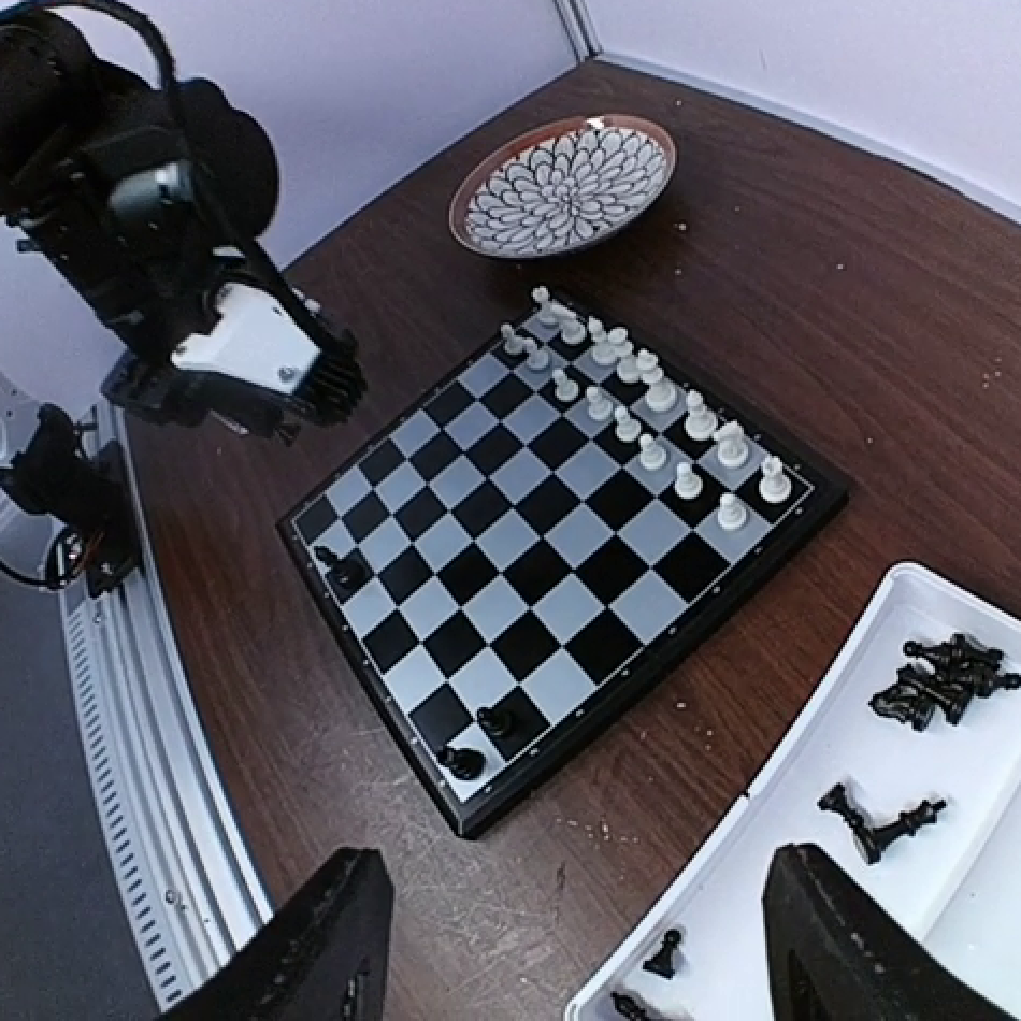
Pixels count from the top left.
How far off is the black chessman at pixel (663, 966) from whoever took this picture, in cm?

29.0 centimetres or so.

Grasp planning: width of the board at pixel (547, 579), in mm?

279 millimetres wide.

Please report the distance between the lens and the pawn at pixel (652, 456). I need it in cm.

Its depth is about 43.0 centimetres.

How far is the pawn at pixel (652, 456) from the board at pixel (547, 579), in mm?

95 millimetres or so.

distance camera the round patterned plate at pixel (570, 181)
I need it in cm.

Its depth is about 62.9 centimetres.

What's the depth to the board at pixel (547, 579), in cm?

The camera is 41.6 centimetres from the board at pixel (547, 579).

